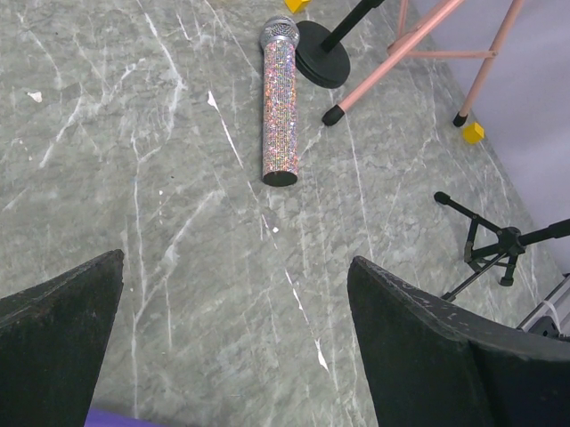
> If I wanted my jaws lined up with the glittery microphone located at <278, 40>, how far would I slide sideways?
Right 37 mm
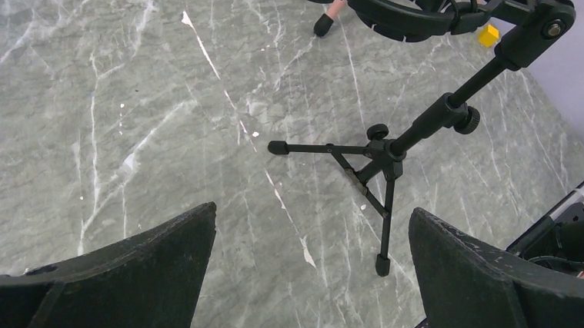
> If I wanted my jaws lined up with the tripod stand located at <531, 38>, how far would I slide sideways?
Right 121 mm
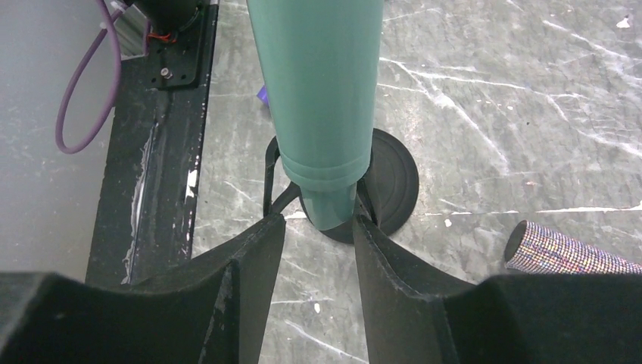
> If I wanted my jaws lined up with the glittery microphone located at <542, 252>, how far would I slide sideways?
Right 168 mm
